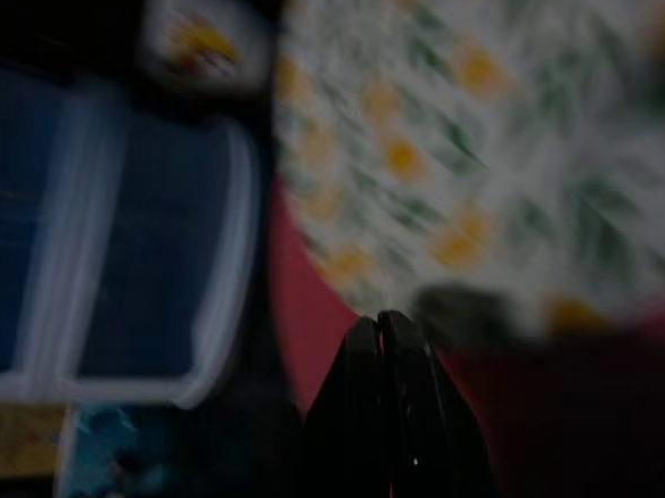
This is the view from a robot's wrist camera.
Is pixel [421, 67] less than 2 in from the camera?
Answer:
no
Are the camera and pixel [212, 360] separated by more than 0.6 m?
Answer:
no
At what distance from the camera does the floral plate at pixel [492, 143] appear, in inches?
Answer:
4.6
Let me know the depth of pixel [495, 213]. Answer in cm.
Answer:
11.3
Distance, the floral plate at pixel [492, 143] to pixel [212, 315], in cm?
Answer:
27.2
